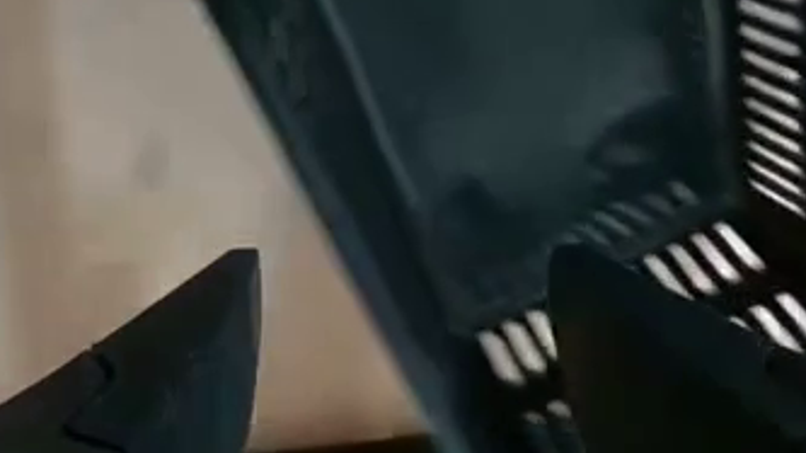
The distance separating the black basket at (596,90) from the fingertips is 3.9 inches.
